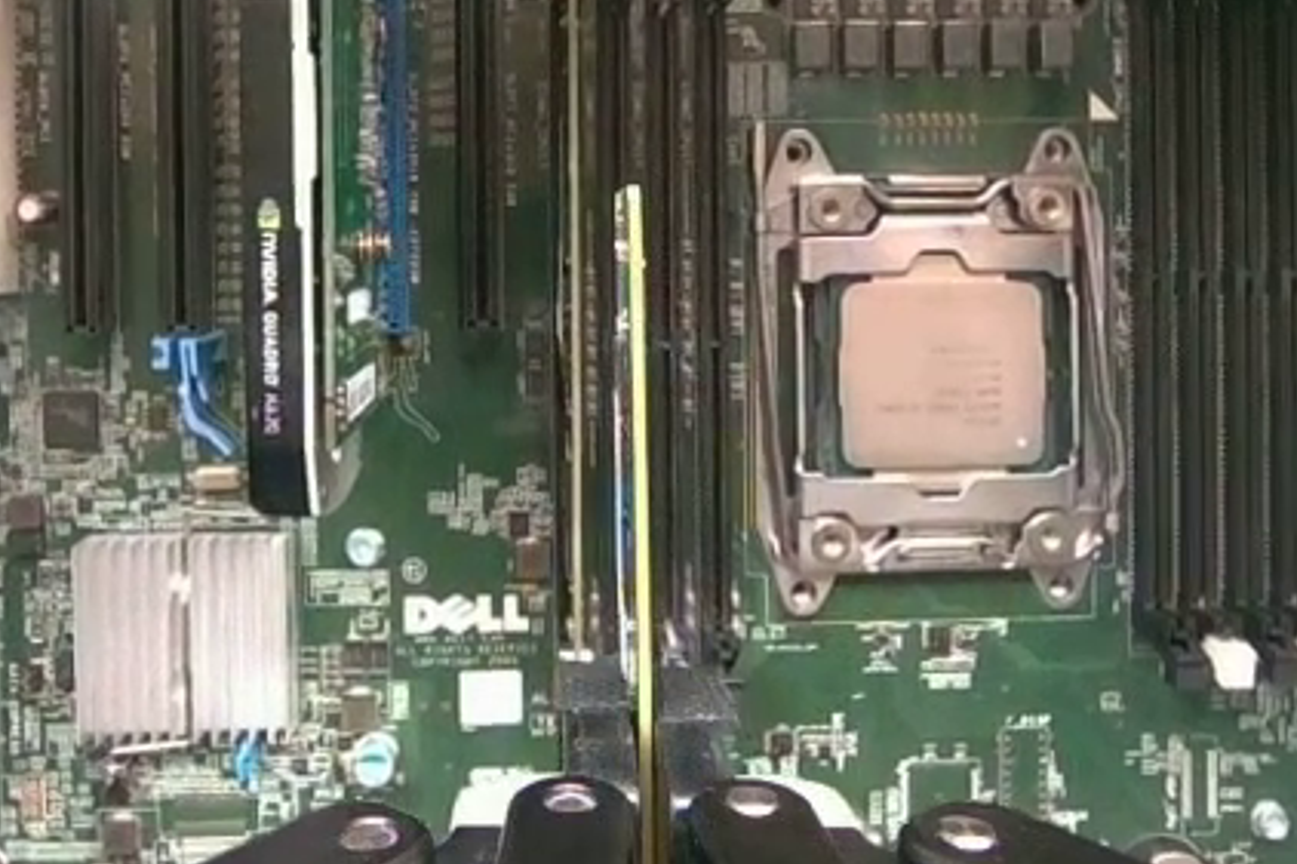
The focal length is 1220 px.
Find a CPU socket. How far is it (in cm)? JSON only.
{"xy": [929, 385], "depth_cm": 25.4}
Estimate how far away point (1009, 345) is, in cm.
25.5
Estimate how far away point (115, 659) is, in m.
0.246
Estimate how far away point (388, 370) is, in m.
0.258
